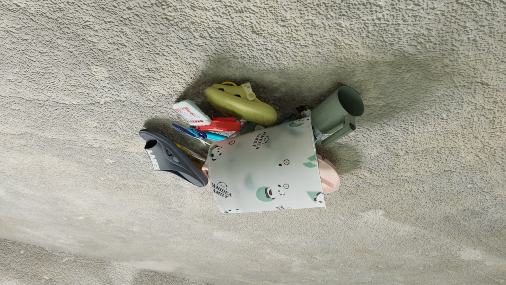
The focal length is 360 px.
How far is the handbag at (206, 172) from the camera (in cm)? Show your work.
Edges: (206, 158), (262, 213)
Physical size across the line of sight: about 25.1 cm
Size in the image = sqrt((262 - 206)^2 + (213 - 158)^2) = 78 px
Distance = focal length * physical size / size in the image = 360 * 25.1 / 78 = 115.8 cm
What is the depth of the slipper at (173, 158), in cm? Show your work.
Edges: (140, 130), (203, 186)
Physical size across the line of sight: about 25.9 cm
Size in the image = sqrt((203 - 140)^2 + (186 - 130)^2) = 84 px
Distance = focal length * physical size / size in the image = 360 * 25.9 / 84 = 111.0 cm
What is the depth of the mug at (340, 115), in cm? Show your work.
Edges: (317, 130), (359, 95)
Physical size across the line of sight: about 13.1 cm
Size in the image = sqrt((359 - 317)^2 + (130 - 95)^2) = 55 px
Distance = focal length * physical size / size in the image = 360 * 13.1 / 55 = 85.7 cm
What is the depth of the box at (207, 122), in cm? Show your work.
Edges: (173, 105), (238, 130)
Physical size across the line of sight: about 18.1 cm
Size in the image = sqrt((238 - 173)^2 + (130 - 105)^2) = 70 px
Distance = focal length * physical size / size in the image = 360 * 18.1 / 70 = 93.1 cm
